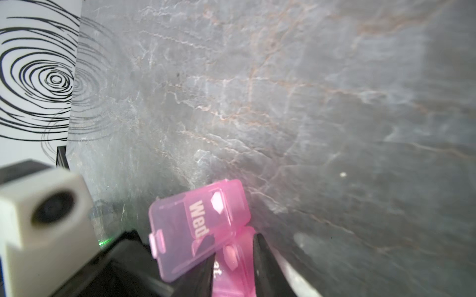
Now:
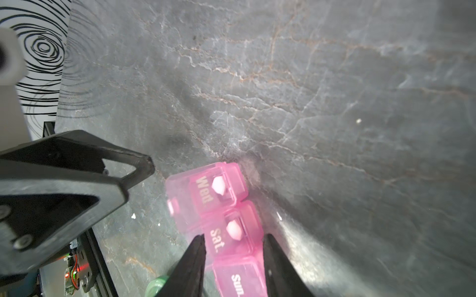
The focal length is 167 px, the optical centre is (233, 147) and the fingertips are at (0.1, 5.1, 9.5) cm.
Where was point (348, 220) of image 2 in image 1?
[339, 289]
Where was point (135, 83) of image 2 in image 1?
[129, 115]
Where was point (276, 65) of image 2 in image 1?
[254, 107]
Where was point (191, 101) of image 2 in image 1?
[177, 137]
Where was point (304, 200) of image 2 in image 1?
[290, 257]
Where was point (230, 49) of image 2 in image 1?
[210, 88]
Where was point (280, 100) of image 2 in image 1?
[259, 144]
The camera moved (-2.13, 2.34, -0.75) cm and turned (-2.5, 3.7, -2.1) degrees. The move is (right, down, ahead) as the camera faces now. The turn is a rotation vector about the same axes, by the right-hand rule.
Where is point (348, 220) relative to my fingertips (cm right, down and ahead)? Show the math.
In image 1: (339, 289)
Lens distortion: small
Corrected for the turn = (339, 289) rotated by (2.5, -3.7, 2.1) degrees = (316, 275)
Shift in y = 275 − 220 = 55 px
Pixels from centre = 275 − 147 = 128 px
Depth = (focal length × move down − pixels from centre × move ahead) / shift = (167 × 2.34 − 128 × (-0.75)) / 55 = (390.78 − (-96)) / 55 = 486.78 / 55 = 8.9 cm
Right of the camera ≈ 6.2 cm
Down from the camera ≈ 3.6 cm
Offset = (right, down, depth) − fingertips = (6.2, 3.6, 8.9) − (0.1, 5.1, 9.5) = (6.1, -1.5, -0.6) cm
Is that point where the fingertips would close? no
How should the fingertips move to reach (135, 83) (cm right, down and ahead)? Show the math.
In image 1: (129, 115)
Lens distortion: small
Corrected for the turn = (129, 115) rotated by (2.5, -3.7, 2.1) degrees = (114, 102)
Shift in x = 114 − 135 = -21 px
Pixels from centre = 114 − 233 = -119 px
Depth = (focal length × move right − pixels from centre × move ahead) / shift = (167 × (-2.13) − (-119) × (-0.75)) / (-21) = (-355.71 − 89.25) / (-21) = -444.96 / (-21) = 21.2 cm
Right of the camera ≈ -12.4 cm
Down from the camera ≈ -7.7 cm
Offset = (right, down, depth) − fingertips = (-12.4, -7.7, 21.2) − (0.1, 5.1, 9.5) = (-12.5, -12.8, 11.7) cm
Is that point where the fingertips would close? no
